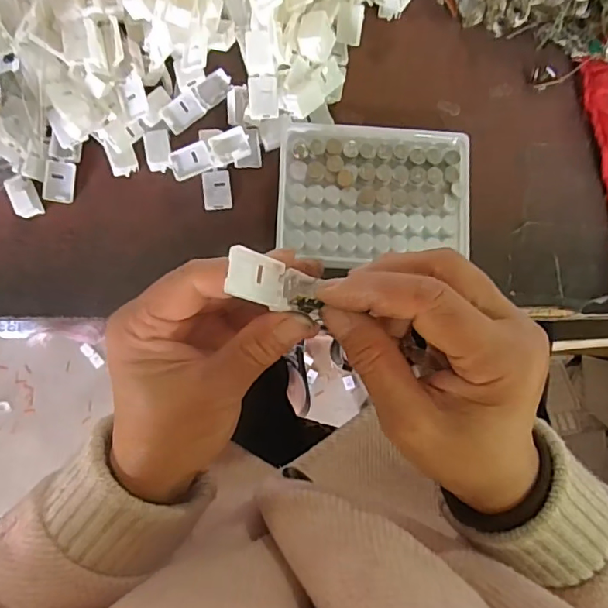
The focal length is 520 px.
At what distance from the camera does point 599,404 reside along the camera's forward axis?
40.17 inches

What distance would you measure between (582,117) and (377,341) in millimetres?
301

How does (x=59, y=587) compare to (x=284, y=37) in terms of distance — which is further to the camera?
(x=284, y=37)

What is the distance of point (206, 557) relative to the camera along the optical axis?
26.7 centimetres

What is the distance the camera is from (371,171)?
1.166ft

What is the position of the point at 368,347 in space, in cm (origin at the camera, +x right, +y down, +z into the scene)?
(2.7, 1.8, 21.7)

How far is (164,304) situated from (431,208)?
0.677 ft

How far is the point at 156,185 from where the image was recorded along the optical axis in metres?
0.373

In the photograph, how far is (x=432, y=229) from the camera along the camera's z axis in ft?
1.170

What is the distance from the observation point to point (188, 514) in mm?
269

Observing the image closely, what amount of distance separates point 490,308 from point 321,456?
22.9 cm

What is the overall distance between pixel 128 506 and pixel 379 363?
0.136 metres

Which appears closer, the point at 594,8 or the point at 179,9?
the point at 179,9

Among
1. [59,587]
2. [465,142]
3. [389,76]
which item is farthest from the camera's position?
[389,76]

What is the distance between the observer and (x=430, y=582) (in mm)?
214

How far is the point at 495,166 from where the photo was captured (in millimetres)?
393

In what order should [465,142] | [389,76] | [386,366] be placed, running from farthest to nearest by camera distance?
[389,76]
[465,142]
[386,366]

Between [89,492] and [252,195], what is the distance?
0.221 m

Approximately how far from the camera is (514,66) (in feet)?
1.312

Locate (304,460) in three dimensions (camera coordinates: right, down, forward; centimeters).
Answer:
(0.0, 11.7, 39.4)

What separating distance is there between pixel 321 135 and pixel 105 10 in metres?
0.157

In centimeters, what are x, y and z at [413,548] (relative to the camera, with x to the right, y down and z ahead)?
(4.8, 10.6, 22.8)

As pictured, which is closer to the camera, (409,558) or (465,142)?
(409,558)
